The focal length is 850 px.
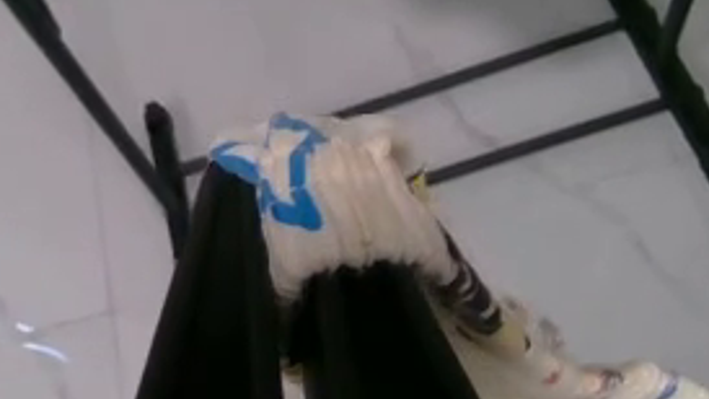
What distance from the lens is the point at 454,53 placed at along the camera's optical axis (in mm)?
1307

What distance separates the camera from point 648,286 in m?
1.132

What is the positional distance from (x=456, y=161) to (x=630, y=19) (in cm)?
32.2

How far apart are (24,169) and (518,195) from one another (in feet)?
2.465

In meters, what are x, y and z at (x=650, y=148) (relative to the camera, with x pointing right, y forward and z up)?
(0.384, 1.209, 0.068)

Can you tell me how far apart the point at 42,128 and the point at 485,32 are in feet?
2.332

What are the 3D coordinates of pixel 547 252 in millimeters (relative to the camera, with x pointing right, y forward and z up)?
(243, 1163, -69)

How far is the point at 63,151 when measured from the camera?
130.4 cm

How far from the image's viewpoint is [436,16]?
1338 mm

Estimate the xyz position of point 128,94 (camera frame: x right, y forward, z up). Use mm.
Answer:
(-368, 1337, 171)

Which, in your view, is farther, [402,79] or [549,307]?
[402,79]

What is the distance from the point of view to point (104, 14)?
4.630 ft

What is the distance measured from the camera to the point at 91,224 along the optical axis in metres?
1.246

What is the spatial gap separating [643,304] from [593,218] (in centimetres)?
12.4

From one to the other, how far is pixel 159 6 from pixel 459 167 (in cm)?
58.0

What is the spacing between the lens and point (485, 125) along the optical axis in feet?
4.095

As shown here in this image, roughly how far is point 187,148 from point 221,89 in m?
0.113

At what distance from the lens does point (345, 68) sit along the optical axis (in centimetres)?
131.5

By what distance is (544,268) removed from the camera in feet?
3.788
